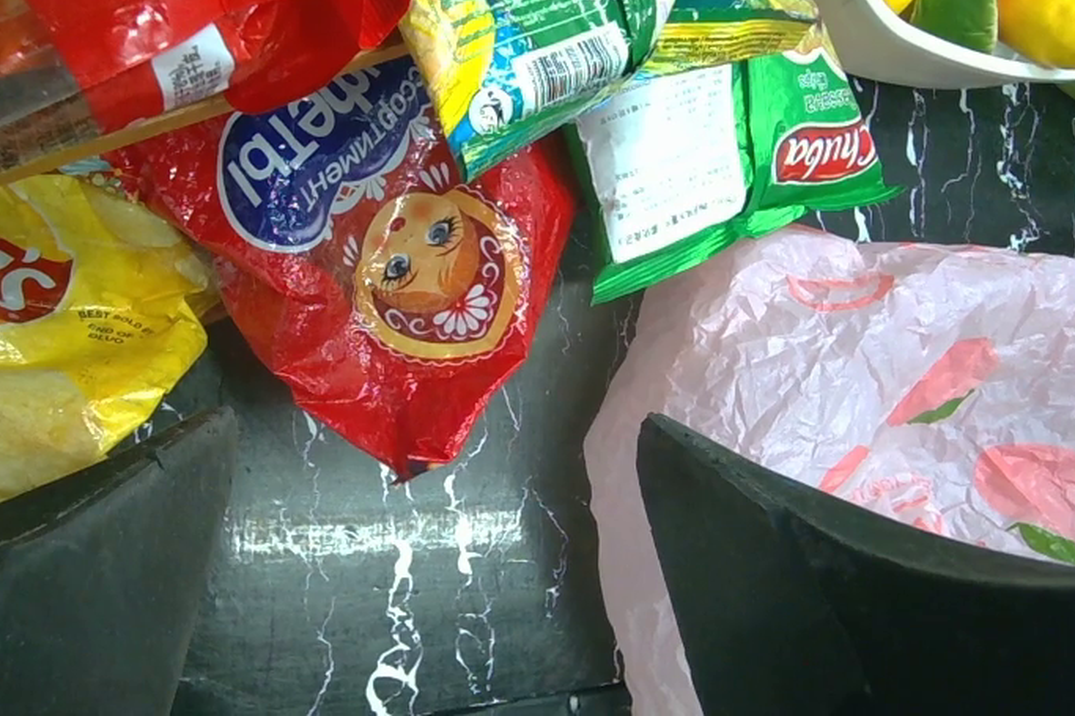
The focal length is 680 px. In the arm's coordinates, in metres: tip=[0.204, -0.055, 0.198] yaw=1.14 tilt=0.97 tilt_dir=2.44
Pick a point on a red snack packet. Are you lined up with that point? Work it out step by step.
Red snack packet: pixel (403, 276)
Spot straight below the gripper: (328, 405)
Gap right in the image ≈ 0.028 m
Gap up in the image ≈ 0.049 m
Image right, in the arm's axes = (cos(yaw), sin(yaw)) = (cos(1.14), sin(1.14)) = (0.418, 0.909)
Image up, in the arm's axes = (-sin(yaw), cos(yaw)) = (-0.909, 0.418)
Move = gap right × image right + gap up × image up = 0.028 × (0.418, 0.909) + 0.049 × (-0.909, 0.418) = (-0.033, 0.046) m
New position = tip + move = (0.204, -0.055) + (-0.033, 0.046) = (0.171, -0.009) m
Distance to move = √((-0.033)² + 0.046²) = 0.057 m
Lined up (within 0.02 m)? 0.057 ≥ 0.02, so no
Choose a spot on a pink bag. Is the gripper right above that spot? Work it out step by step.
Pink bag: pixel (891, 370)
Spot straight below the gripper: (328, 405)
Gap right in the image ≈ 0.244 m
Gap up in the image ≈ 0.013 m
Image right, in the arm's axes = (cos(yaw), sin(yaw)) = (cos(1.14), sin(1.14)) = (0.418, 0.909)
Image up, in the arm's axes = (-sin(yaw), cos(yaw)) = (-0.909, 0.418)
Move = gap right × image right + gap up × image up = 0.244 × (0.418, 0.909) + 0.013 × (-0.909, 0.418) = (0.090, 0.227) m
New position = tip + move = (0.204, -0.055) + (0.090, 0.227) = (0.294, 0.172) m
Distance to move = √(0.090² + 0.227²) = 0.244 m
Lined up (within 0.02 m)? 0.244 ≥ 0.02, so no
